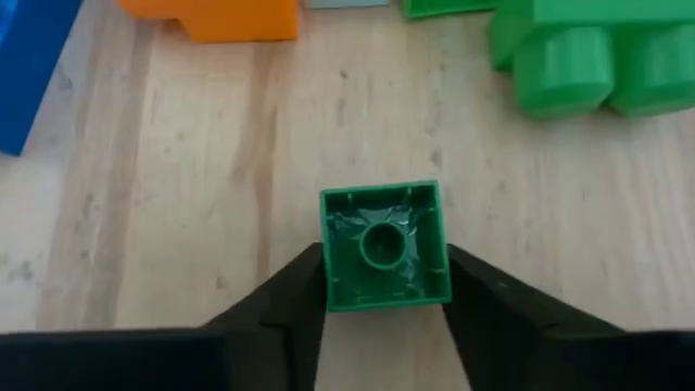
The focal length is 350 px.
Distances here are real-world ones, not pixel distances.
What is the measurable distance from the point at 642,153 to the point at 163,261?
166 millimetres

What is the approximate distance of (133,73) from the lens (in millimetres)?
125

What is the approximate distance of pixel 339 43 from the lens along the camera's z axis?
128mm

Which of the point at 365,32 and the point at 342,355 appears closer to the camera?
the point at 342,355

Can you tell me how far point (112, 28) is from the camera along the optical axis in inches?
5.05

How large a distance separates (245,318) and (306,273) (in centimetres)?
2.2

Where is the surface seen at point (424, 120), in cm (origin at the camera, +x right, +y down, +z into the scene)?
(2.6, -2.7, 12.2)

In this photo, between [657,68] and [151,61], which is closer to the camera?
[657,68]

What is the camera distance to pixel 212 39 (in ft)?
0.412

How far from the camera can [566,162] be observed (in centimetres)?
12.0

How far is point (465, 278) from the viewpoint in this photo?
8.4 centimetres

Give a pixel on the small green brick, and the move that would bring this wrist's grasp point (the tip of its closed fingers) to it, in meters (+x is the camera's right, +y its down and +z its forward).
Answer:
[384, 244], offset (-0.001, -0.006, -0.014)

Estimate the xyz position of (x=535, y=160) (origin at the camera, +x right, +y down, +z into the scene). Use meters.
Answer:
(0.064, -0.013, 0.120)

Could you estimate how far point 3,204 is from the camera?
0.116 metres

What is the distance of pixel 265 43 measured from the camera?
0.127 m

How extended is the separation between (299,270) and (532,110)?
0.089m

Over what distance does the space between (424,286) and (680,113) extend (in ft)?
0.379
